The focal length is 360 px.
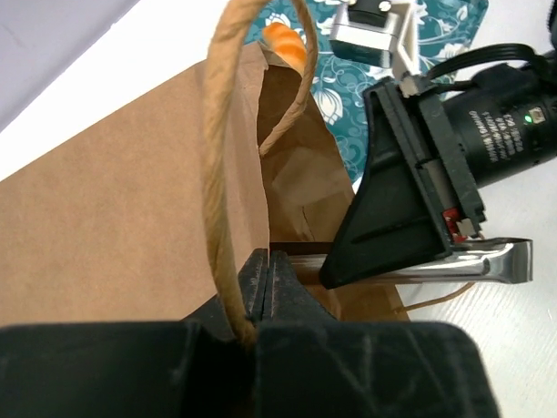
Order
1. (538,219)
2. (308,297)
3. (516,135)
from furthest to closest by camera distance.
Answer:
(538,219), (516,135), (308,297)

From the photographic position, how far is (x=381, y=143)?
0.638ft

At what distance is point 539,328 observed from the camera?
12.13 inches

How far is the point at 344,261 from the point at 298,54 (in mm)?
268

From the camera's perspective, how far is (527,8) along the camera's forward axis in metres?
0.434

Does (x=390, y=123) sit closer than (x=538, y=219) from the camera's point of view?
Yes

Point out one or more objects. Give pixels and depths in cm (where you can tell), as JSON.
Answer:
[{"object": "pastry", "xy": [286, 42], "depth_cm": 39.6}, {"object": "string handle", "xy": [214, 148]}]

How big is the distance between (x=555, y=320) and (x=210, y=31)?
49.9 cm

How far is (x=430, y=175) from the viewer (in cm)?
18.7

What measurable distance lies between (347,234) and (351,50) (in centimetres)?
11.4

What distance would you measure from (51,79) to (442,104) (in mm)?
486

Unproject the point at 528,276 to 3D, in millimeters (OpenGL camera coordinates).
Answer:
(143, -39, -199)

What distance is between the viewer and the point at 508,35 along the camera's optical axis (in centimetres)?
42.3

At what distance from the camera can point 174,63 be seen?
1.498 ft

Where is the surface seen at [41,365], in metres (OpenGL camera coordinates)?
(-0.022, -0.014, -0.032)

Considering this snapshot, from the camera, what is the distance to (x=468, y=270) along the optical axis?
0.204 meters

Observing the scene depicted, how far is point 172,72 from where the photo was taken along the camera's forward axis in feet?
1.480

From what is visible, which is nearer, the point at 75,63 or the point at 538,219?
the point at 538,219
